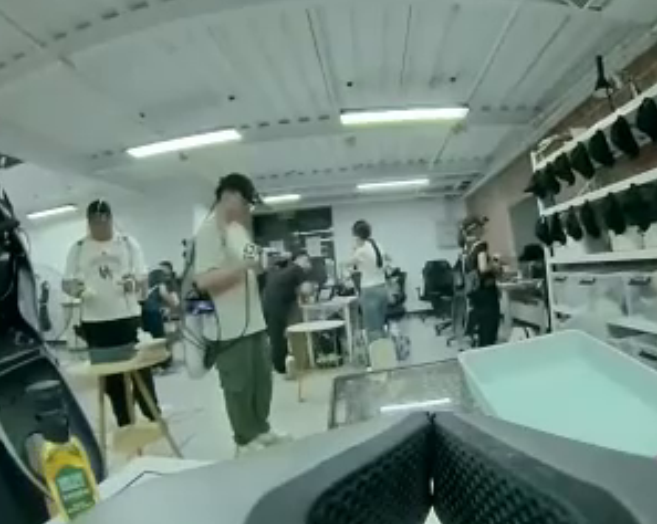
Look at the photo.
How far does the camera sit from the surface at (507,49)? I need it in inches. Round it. It's about 97 inches away.
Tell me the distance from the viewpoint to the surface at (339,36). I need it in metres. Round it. 2.49 metres, roughly.
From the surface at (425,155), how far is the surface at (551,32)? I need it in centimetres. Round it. Around 273 centimetres.
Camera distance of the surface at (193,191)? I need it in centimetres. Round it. That's 506 centimetres.
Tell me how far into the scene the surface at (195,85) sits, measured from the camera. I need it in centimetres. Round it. 308 centimetres.
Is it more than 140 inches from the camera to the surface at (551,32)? no
